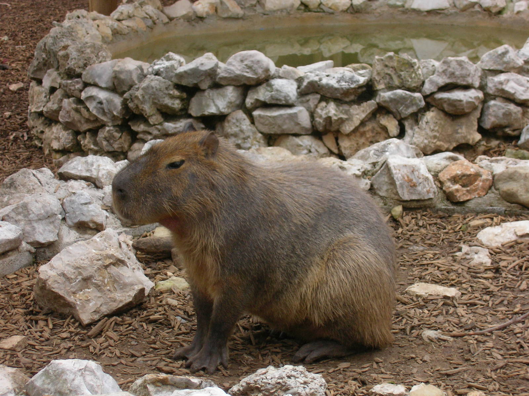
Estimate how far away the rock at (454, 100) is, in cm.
691.8
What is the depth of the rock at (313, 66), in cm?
669.2
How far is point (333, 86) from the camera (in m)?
6.530
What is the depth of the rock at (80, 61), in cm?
719.9
